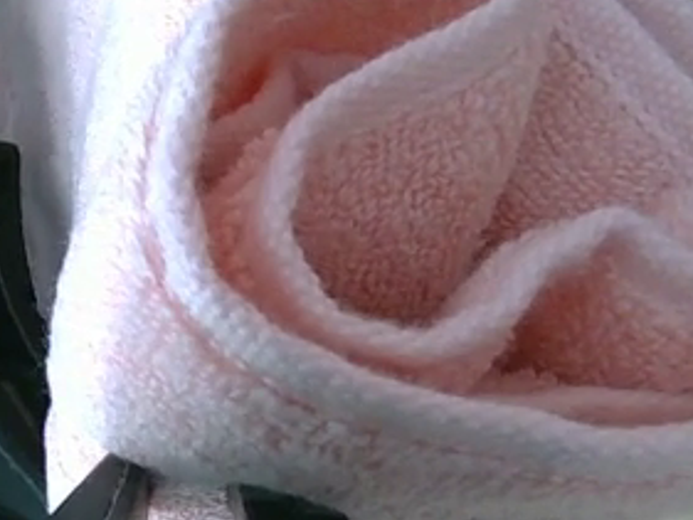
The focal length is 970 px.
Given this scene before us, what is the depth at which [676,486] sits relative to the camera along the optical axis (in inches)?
4.10

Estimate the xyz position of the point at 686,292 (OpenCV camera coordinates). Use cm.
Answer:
(3.5, 0.4, 10.6)

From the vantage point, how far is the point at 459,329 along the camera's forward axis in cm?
10.6

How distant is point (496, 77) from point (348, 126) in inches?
0.67

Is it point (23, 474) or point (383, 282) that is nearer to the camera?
point (383, 282)

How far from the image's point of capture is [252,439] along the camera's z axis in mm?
110

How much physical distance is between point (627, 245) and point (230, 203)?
42 mm

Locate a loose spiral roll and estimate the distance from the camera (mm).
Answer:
[501,237], 119 mm

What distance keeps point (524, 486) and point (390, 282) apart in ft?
0.090

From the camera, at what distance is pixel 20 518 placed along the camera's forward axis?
191mm

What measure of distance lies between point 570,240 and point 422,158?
1.8 cm

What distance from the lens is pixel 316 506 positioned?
11.4cm

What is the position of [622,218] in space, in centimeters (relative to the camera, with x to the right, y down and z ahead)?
(2.8, -0.4, 10.7)

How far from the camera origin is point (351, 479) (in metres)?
0.110

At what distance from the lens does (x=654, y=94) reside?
11.0 cm

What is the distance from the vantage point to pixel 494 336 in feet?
0.349

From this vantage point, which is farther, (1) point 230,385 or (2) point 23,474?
(2) point 23,474
